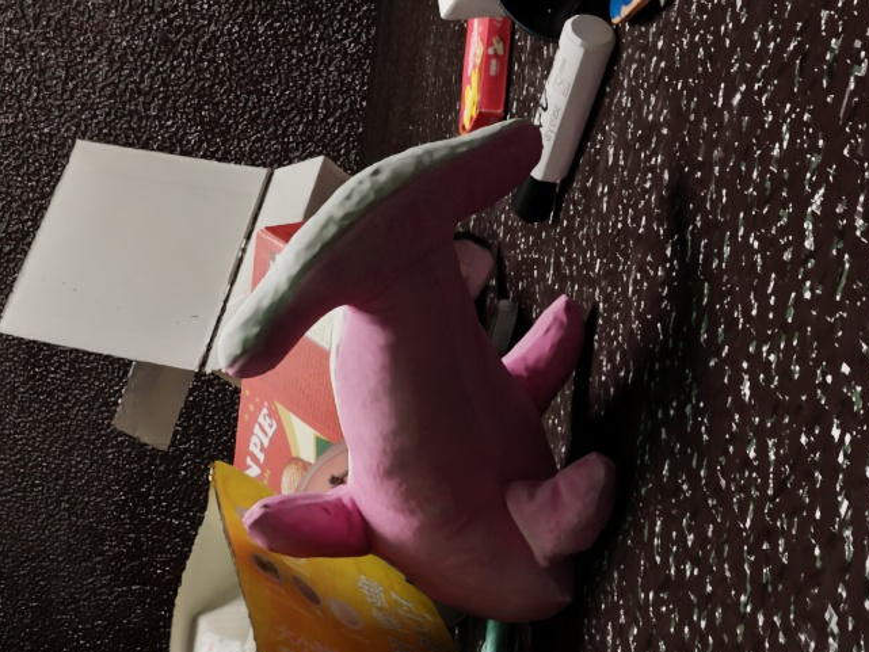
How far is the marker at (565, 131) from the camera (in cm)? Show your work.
Edge pixels: (595, 15), (526, 221)
True size parallel to the image plane ≈ 11.0 cm
Size in pixels = √((595 - 526)² + (221 - 15)²) = 217 px
Focal length ≈ 1240 px
Distance = focal length · true size / size in pixels = 1240 · 11.0 / 217 = 62.9 cm
